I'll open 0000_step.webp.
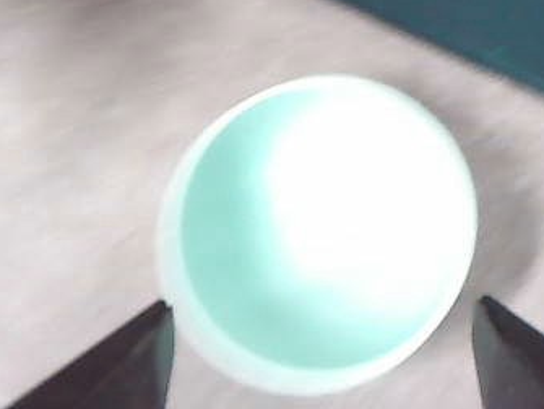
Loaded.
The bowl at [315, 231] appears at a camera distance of 32 cm.
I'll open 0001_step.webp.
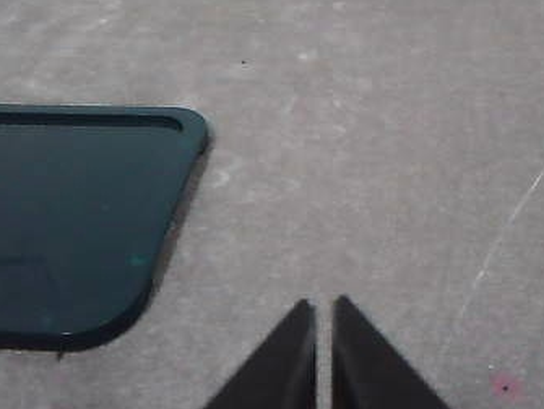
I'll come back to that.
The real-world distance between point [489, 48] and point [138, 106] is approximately 22 cm.
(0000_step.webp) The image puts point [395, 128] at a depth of 29 cm.
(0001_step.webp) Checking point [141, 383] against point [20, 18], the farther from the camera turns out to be point [20, 18].
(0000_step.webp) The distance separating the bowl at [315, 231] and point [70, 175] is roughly 14 cm.
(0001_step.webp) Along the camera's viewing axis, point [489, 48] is 46 cm out.
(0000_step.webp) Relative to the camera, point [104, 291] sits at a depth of 36 cm.
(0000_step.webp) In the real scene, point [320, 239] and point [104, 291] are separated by 11 cm, point to point.
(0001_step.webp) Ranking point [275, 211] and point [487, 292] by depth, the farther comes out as point [275, 211].
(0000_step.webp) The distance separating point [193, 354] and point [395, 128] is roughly 14 cm.
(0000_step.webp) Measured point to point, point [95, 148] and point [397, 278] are 17 cm apart.
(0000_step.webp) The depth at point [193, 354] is 34 cm.
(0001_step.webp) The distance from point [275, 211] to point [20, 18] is 29 cm.
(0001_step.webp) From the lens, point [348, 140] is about 38 cm away.
